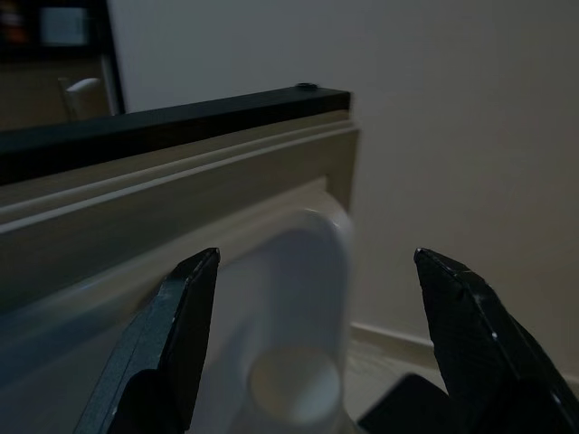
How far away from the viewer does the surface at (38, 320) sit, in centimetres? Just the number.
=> 10.1
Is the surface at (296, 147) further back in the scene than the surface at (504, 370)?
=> yep
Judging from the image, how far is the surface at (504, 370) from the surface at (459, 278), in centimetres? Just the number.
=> 2.3
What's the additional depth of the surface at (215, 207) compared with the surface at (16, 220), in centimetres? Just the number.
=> 5.1
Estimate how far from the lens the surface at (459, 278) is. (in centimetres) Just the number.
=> 8.6
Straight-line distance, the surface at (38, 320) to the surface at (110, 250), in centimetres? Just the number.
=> 2.8
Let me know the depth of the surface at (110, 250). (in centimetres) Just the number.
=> 11.7
